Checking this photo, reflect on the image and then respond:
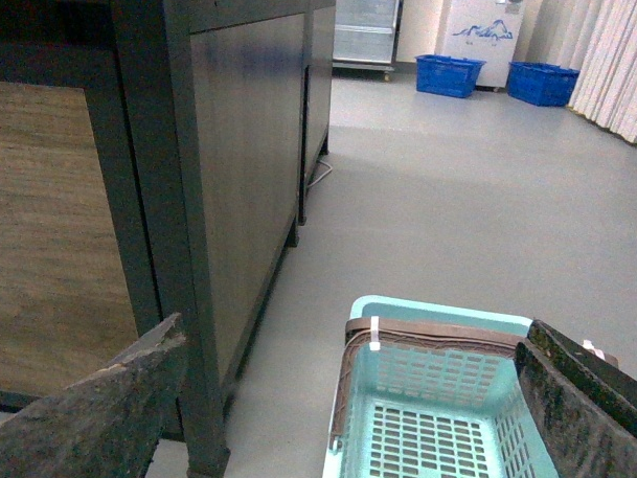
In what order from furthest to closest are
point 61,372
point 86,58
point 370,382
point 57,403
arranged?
1. point 370,382
2. point 61,372
3. point 86,58
4. point 57,403

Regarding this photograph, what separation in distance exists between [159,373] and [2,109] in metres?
0.39

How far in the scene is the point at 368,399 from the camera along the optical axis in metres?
0.73

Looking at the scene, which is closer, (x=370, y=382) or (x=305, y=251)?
(x=370, y=382)

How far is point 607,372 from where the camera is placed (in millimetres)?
77

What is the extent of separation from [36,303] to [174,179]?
0.908ft

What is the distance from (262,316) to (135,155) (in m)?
0.61

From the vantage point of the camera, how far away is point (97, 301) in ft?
1.53

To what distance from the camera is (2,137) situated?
0.38 meters

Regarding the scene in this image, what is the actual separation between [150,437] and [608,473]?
0.277ft

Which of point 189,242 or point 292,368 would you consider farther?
point 292,368

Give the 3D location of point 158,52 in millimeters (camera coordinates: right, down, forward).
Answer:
(-118, -137, 307)

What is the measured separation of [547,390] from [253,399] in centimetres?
71.5

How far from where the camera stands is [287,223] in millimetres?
1033

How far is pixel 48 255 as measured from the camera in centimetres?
44.5

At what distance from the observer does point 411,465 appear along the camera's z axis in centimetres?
63.6

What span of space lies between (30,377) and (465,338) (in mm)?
569

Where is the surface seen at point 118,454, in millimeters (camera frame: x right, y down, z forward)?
(-36, 38, 73)

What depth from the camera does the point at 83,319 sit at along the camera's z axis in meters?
0.49

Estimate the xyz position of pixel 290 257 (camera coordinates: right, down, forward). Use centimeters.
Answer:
(-7.6, 5.1, 112.8)

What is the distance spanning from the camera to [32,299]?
484 millimetres

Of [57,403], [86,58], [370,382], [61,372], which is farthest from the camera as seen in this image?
[370,382]
